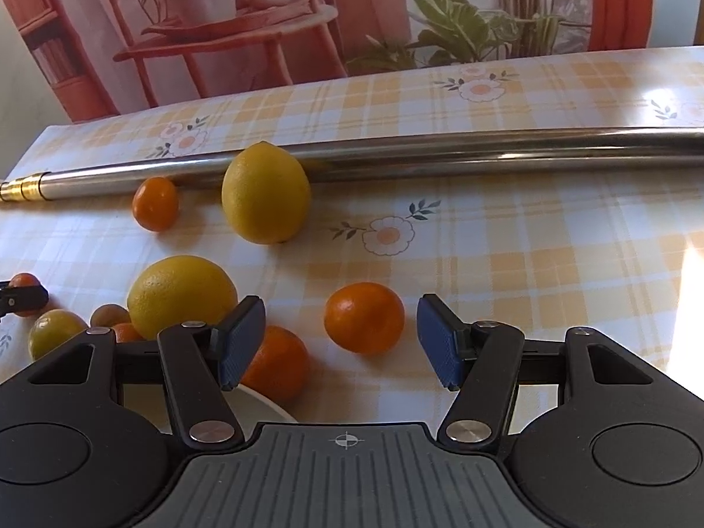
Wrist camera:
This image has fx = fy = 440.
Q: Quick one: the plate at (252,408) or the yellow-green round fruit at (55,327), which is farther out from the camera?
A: I think the yellow-green round fruit.
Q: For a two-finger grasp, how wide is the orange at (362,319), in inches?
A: My estimate is 1.5 inches.
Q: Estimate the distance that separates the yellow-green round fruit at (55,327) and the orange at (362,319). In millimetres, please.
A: About 183 millimetres.
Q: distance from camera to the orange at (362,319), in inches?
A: The camera is 7.6 inches from the orange at (362,319).
